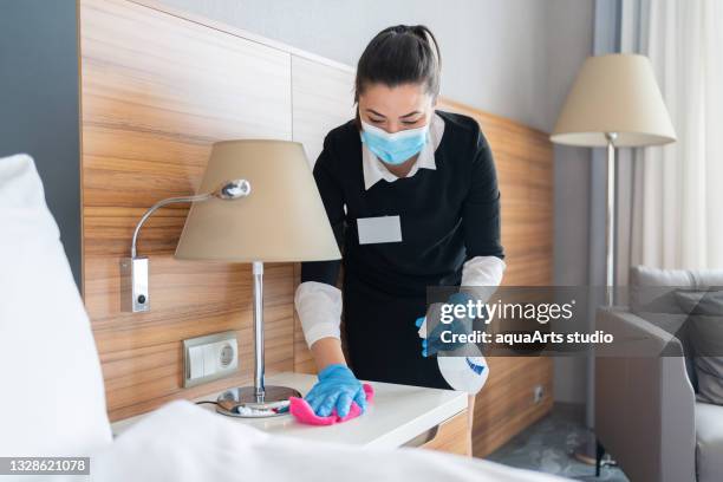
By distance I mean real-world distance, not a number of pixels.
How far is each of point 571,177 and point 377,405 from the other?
263 centimetres

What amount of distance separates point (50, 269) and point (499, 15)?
275cm

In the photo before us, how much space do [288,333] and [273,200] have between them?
573mm

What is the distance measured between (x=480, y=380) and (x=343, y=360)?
0.38 metres

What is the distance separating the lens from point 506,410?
2963 millimetres

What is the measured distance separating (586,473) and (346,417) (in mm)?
1797

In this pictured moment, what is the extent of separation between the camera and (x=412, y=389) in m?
1.51

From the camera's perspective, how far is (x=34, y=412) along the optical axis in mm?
758

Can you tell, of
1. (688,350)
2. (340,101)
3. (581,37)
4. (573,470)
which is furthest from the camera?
(581,37)

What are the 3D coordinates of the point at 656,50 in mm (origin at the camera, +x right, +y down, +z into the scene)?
(1436, -929, 3373)

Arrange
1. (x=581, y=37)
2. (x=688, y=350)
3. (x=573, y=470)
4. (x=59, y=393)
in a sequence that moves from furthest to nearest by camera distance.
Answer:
(x=581, y=37), (x=573, y=470), (x=688, y=350), (x=59, y=393)

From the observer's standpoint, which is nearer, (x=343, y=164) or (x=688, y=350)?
(x=343, y=164)

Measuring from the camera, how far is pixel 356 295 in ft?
6.09

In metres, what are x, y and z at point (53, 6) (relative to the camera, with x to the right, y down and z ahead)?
(-0.51, -0.39, 1.15)

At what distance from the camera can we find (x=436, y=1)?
266 cm

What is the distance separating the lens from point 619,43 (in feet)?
11.5

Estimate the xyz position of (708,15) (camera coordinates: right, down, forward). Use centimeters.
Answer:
(163, -106, 325)

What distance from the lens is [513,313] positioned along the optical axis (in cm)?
310

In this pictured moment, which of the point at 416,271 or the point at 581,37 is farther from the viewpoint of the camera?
the point at 581,37

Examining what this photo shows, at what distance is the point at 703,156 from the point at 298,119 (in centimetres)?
237

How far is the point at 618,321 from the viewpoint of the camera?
93.5 inches

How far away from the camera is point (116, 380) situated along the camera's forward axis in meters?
1.30

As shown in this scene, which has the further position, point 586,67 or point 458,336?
point 586,67
